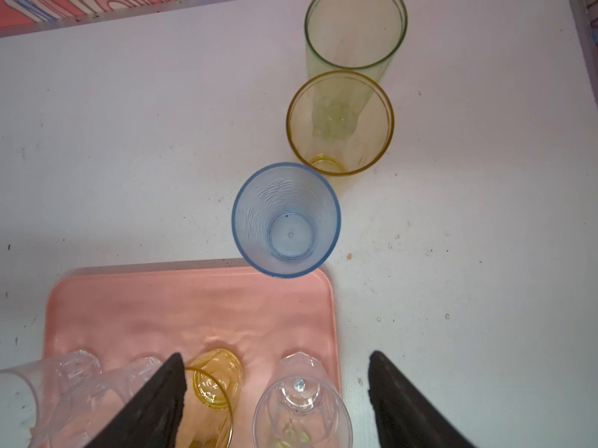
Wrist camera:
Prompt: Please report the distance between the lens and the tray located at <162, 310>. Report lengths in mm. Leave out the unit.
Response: 316

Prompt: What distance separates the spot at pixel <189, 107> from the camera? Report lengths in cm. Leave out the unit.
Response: 36

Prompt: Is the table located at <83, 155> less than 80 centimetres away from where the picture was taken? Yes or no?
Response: yes

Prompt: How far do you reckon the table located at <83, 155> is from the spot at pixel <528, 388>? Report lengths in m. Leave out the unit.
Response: 0.64

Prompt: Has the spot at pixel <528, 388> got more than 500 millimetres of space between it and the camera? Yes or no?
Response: no

